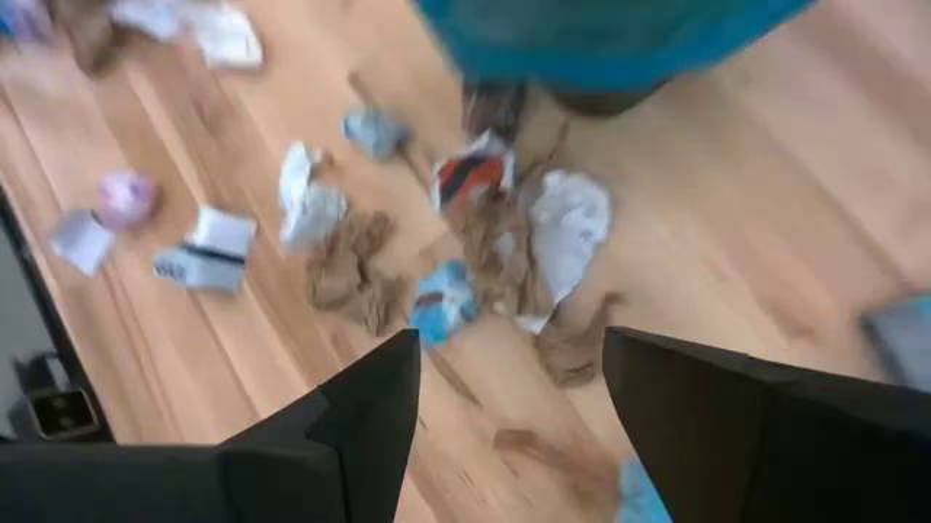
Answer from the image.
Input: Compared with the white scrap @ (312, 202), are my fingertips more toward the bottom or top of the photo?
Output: bottom
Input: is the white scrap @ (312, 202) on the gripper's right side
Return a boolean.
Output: false
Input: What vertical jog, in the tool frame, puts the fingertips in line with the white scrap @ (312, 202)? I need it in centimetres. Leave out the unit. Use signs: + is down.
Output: 2.8
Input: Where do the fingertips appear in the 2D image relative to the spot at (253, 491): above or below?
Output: above
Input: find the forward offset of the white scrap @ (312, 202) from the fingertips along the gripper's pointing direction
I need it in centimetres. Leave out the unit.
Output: 27.0
